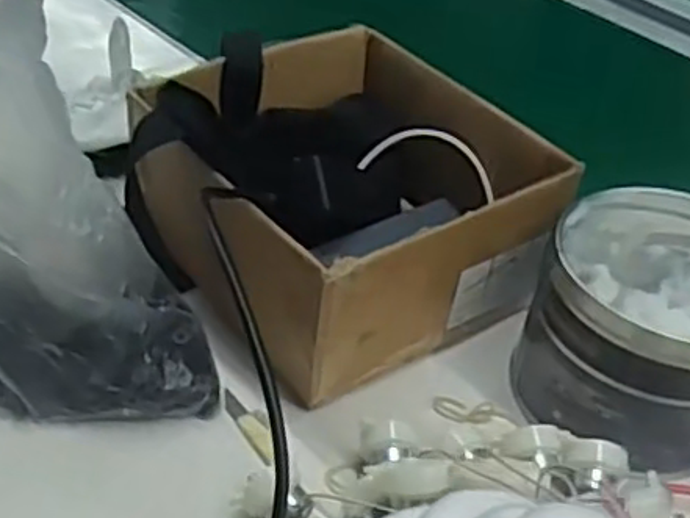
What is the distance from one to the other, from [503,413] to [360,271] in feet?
0.426

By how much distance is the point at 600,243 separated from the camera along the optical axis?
54.6 centimetres

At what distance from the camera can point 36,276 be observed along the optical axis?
446mm

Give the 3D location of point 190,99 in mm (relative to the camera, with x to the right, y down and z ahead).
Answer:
(-87, -87, 505)

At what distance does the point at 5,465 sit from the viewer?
44.7cm

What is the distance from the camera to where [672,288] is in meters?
0.545

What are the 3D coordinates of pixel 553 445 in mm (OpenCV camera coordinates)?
(107, 98, 471)

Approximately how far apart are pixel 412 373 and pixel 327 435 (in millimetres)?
69

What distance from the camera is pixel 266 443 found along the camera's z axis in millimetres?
480

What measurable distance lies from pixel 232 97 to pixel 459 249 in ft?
0.626

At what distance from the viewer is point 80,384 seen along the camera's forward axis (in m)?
0.460

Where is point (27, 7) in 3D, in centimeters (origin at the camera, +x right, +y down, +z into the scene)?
(-15.9, -12.4, 45.4)

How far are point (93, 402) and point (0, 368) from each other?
0.164 ft

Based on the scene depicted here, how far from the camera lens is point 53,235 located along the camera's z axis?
44.3cm

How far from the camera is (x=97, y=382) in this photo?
18.37 inches

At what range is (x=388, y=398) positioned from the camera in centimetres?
51.6

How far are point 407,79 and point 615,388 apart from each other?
0.824ft

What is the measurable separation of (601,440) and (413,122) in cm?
24.5
